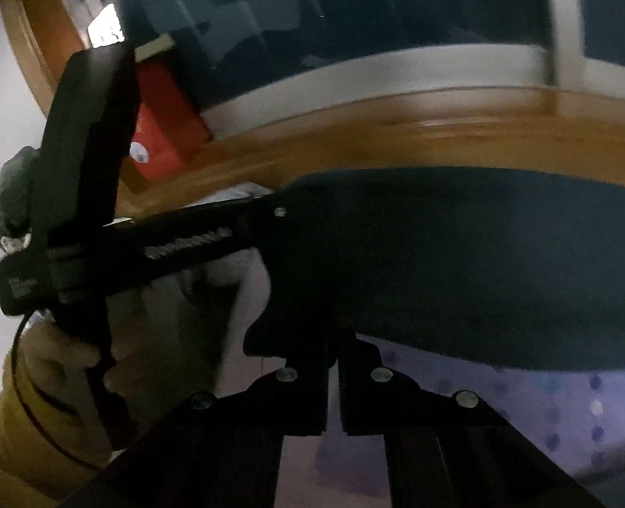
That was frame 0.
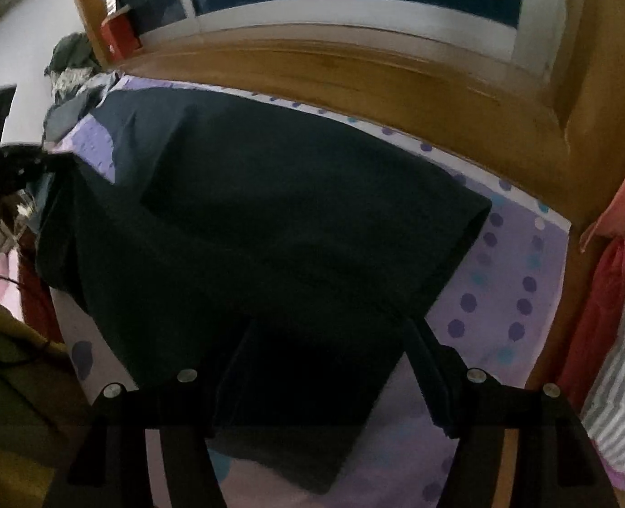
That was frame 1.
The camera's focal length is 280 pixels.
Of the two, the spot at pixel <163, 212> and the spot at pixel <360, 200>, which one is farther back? The more distant is the spot at pixel <163, 212>.
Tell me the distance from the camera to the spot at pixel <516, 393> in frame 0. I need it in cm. The spot at pixel <516, 393> in frame 0 sits about 10.7 cm away.
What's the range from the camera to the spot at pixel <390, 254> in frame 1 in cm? Roughly 19.4 cm.
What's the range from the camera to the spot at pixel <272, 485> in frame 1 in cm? Looks like 13.8 cm.
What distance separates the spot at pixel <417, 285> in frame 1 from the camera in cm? 18.0 cm.
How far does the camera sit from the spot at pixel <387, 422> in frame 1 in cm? Its depth is about 14.5 cm.
